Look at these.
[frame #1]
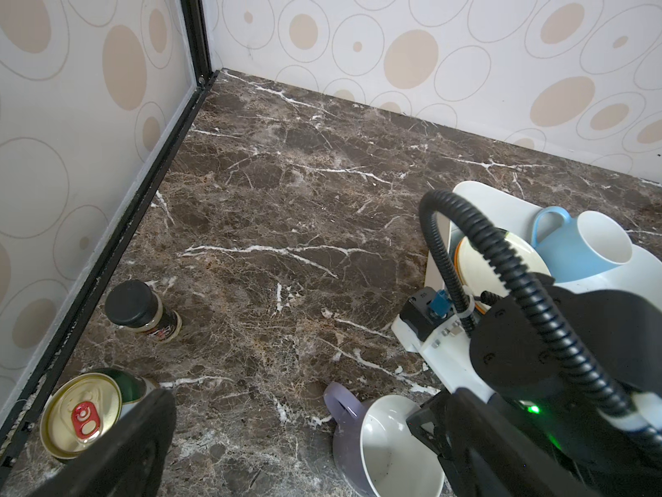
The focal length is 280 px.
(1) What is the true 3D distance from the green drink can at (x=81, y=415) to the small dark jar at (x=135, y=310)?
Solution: roughly 83 mm
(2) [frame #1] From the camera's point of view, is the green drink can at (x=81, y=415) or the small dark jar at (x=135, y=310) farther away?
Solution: the small dark jar
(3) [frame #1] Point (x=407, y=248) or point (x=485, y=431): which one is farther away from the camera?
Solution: point (x=407, y=248)
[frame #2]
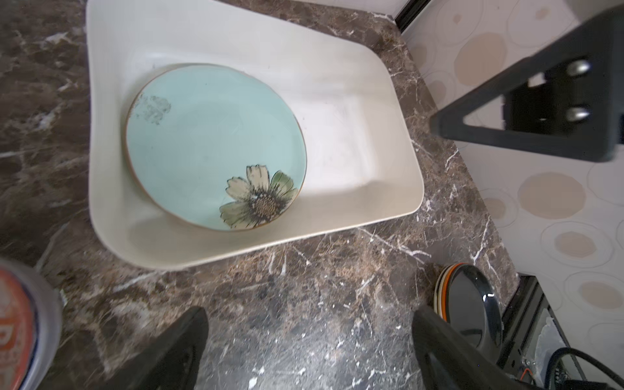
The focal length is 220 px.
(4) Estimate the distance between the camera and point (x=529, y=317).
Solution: roughly 492 mm
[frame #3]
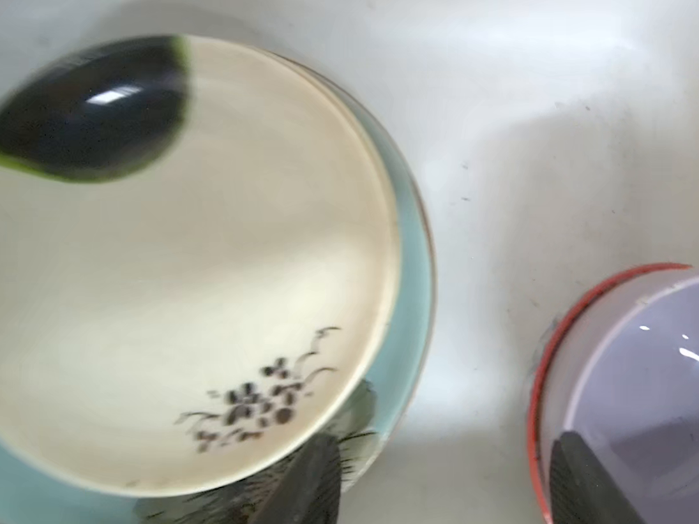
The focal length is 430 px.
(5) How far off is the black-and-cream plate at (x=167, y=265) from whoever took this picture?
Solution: roughly 185 mm
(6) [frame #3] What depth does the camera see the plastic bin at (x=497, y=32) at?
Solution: roughly 207 mm
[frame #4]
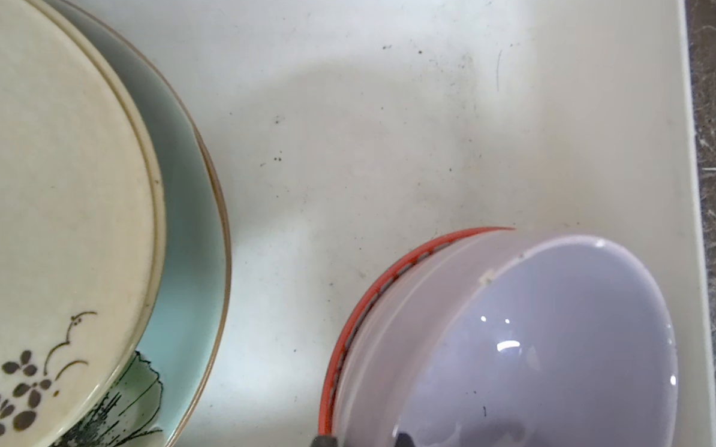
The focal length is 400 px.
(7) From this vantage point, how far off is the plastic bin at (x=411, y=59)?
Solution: roughly 193 mm
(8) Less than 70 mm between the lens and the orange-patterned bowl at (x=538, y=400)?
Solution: no
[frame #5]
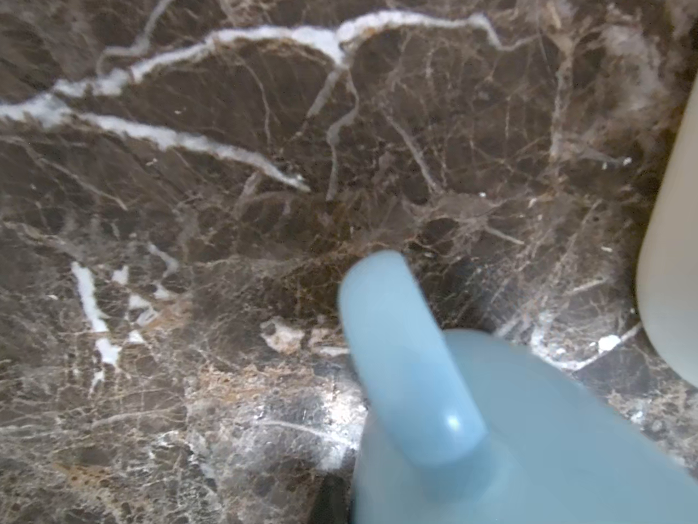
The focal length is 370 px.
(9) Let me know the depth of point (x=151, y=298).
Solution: roughly 145 mm
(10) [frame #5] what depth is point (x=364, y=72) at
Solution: roughly 136 mm
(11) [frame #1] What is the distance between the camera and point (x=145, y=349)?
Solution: roughly 323 mm
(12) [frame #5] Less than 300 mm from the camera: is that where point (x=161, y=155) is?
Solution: yes
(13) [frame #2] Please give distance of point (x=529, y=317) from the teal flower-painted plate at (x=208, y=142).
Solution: roughly 733 mm
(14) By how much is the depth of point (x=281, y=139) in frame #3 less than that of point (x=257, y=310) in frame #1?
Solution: 201 mm
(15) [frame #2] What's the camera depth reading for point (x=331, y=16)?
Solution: roughly 458 mm
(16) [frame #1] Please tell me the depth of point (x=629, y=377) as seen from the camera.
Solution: roughly 106 mm
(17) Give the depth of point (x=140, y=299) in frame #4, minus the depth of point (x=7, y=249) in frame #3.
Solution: -51 mm
